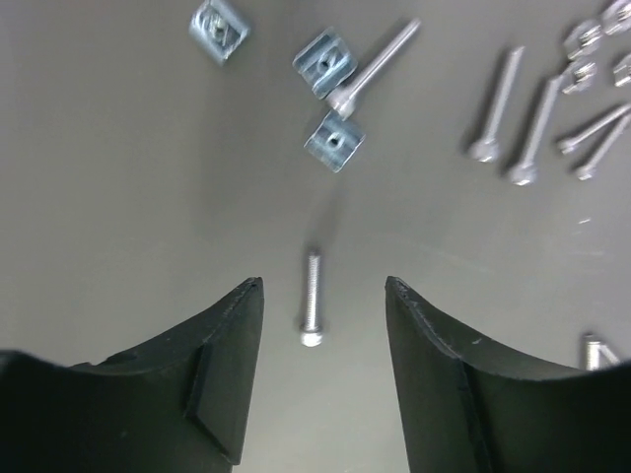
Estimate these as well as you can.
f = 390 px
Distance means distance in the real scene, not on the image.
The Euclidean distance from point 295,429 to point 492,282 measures 5.6 in.
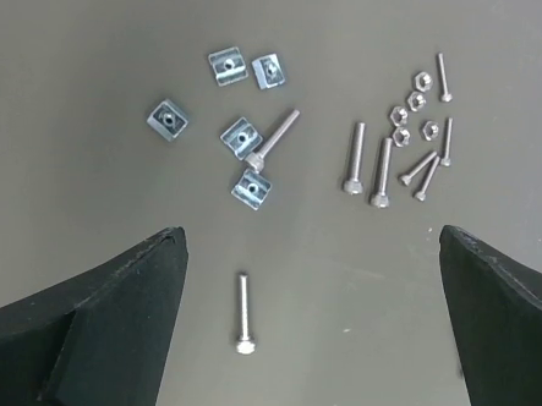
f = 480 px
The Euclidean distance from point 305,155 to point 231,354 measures 5.3 in.
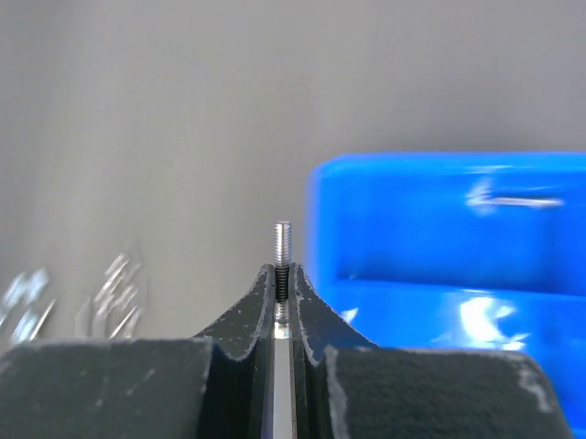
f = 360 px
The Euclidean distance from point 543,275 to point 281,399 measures 11.2 in.
